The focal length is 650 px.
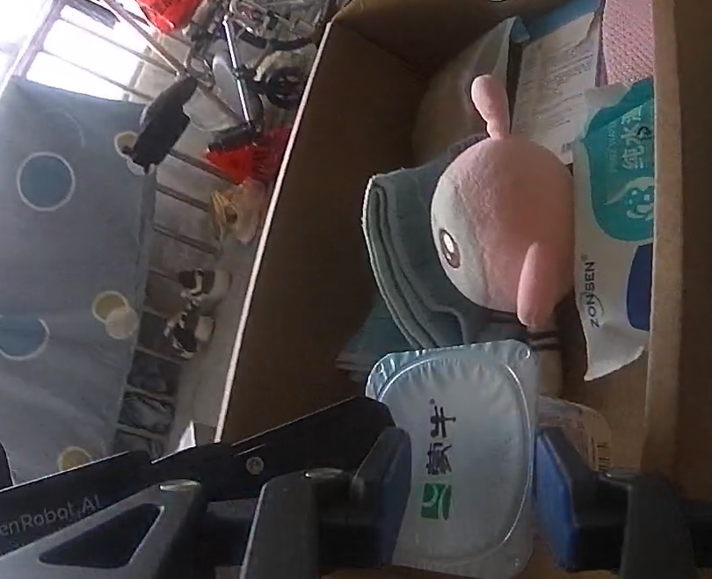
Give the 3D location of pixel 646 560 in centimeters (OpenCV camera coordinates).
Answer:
(3.2, 3.1, 6.6)

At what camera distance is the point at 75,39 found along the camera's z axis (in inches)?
94.07

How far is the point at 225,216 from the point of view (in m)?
2.450

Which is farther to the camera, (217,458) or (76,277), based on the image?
(76,277)

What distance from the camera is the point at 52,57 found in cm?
233.0

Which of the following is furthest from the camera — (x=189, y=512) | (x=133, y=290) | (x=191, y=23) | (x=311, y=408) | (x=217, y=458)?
(x=133, y=290)

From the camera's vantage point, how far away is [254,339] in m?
0.383

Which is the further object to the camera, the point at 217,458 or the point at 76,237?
the point at 76,237

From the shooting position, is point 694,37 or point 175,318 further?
point 175,318

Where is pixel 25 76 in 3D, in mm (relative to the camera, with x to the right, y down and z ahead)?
(-1317, -807, 2248)

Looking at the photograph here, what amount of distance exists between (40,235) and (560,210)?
2.312m

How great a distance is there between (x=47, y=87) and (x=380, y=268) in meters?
2.401

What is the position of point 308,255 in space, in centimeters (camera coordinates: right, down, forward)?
(-3.0, -2.1, 41.4)

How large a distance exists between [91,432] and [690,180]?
2456 millimetres

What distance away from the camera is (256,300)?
389mm

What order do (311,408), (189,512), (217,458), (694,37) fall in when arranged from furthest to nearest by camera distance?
(311,408) > (694,37) > (217,458) > (189,512)

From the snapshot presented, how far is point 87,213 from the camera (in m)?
2.322

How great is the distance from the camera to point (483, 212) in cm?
30.0

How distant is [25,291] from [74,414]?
0.476 metres

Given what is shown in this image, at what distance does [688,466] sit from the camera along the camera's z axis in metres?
0.145

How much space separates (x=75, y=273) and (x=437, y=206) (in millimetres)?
2242

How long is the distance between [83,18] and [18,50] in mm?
306

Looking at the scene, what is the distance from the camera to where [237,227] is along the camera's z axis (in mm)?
2394
